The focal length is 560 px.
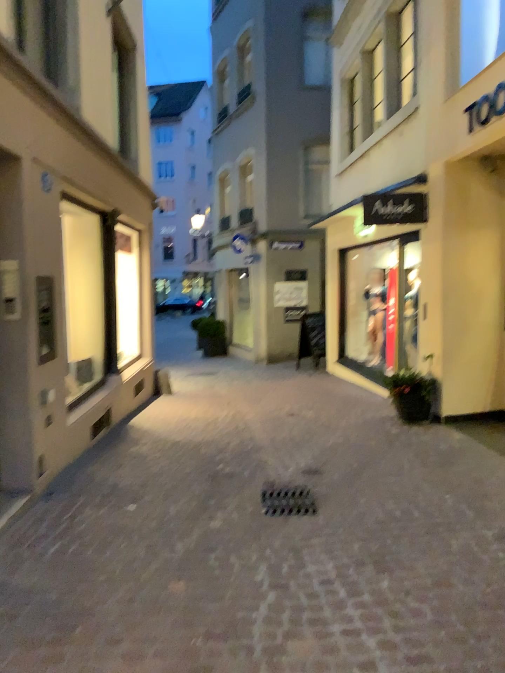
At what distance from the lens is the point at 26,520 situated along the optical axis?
141 inches

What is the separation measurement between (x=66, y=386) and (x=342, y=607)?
2.93 metres

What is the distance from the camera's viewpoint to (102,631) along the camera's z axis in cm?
231

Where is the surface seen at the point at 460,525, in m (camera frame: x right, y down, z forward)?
(1.24, 1.17, 3.32)

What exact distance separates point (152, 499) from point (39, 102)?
2979 mm

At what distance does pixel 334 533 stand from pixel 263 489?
0.84 metres

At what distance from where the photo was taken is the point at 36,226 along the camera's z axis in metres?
4.12

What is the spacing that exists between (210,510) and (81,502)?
898 mm

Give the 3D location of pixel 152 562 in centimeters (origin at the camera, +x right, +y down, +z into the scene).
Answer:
(-52, 124, 295)

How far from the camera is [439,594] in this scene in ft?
8.43

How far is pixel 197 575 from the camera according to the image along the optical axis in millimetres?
2816

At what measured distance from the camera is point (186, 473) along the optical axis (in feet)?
14.6

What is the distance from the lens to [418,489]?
4035mm

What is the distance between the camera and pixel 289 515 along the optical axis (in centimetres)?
371

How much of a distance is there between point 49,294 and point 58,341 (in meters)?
0.38

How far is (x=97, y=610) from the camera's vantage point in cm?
247

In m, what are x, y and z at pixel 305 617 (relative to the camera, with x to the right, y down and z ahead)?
(0.23, 1.24, 2.40)
